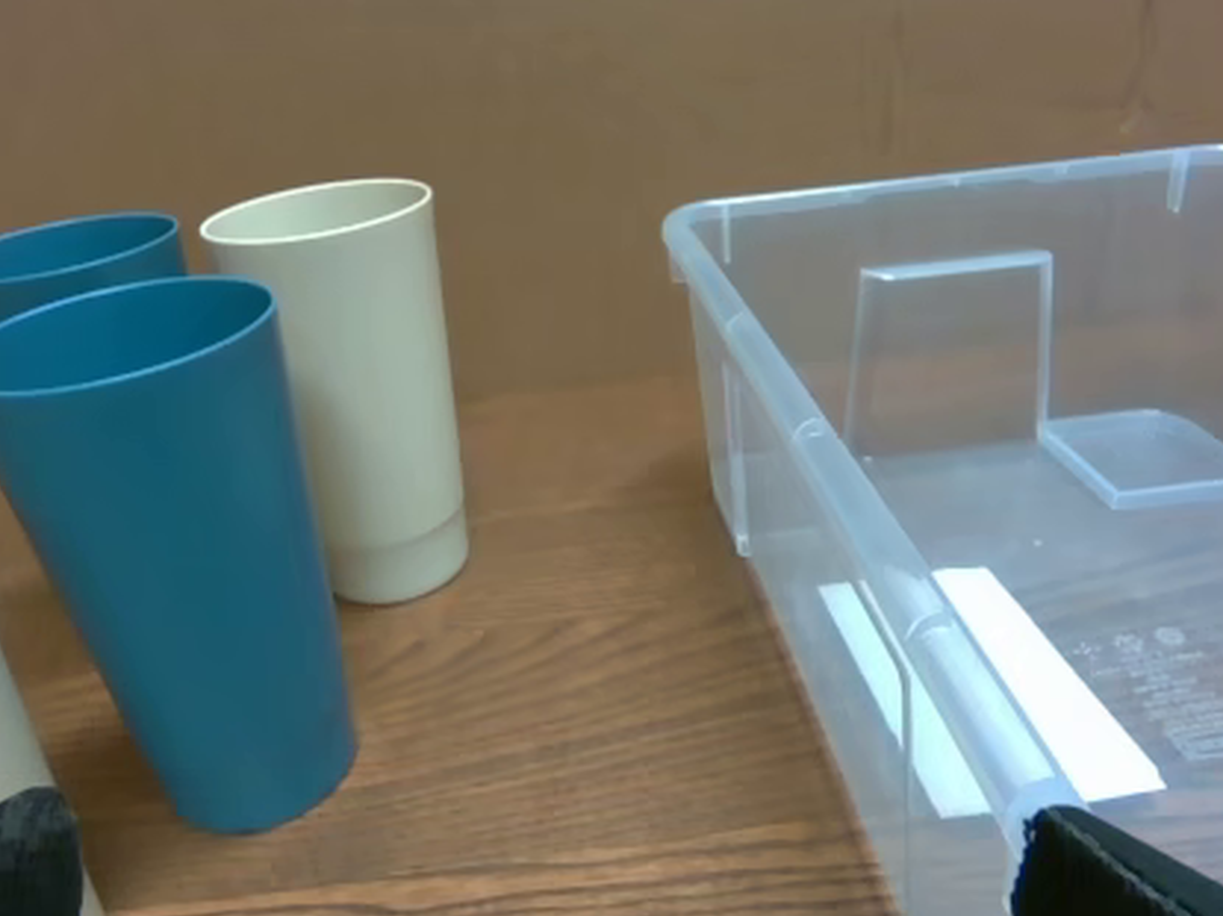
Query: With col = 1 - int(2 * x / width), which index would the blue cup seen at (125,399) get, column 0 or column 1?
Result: column 1
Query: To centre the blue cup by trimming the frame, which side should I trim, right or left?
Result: right
